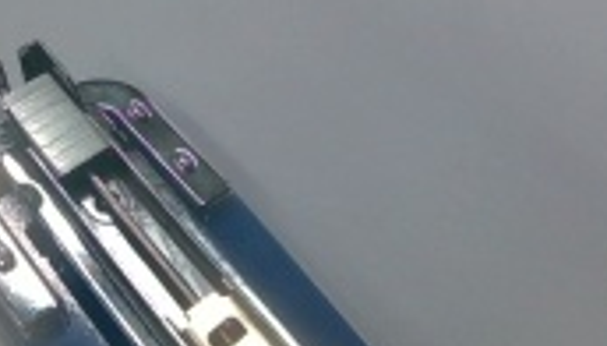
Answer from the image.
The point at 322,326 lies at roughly 0.151 m from the camera.
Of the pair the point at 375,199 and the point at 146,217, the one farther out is the point at 375,199.
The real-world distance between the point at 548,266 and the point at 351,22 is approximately 0.084 m.
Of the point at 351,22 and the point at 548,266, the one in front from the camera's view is the point at 548,266.
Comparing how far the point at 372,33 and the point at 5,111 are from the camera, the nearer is the point at 5,111.
